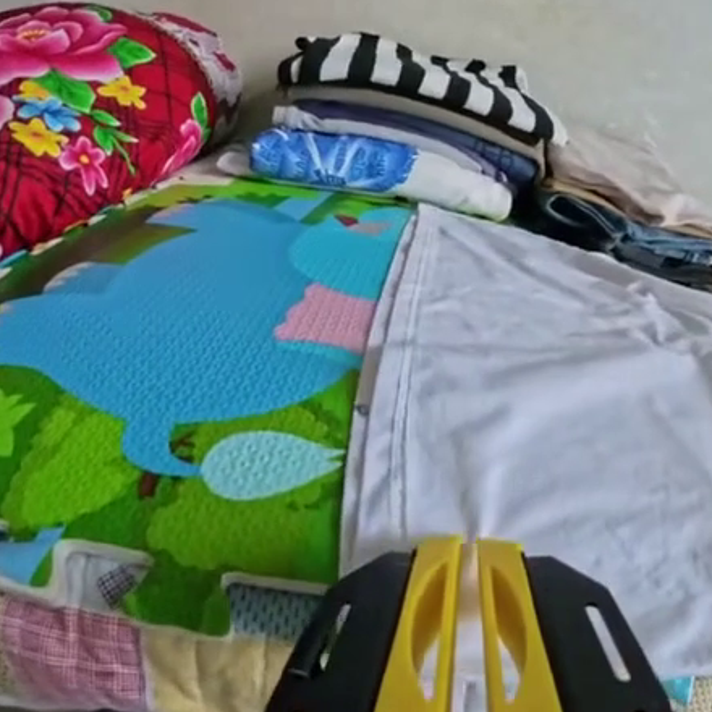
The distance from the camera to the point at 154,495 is 23 cm.
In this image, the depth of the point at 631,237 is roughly 72 cm.
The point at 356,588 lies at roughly 9 cm from the camera.
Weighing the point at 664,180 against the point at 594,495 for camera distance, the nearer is the point at 594,495.
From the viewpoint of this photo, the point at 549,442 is 29 cm away.
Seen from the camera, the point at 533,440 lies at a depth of 28 cm.
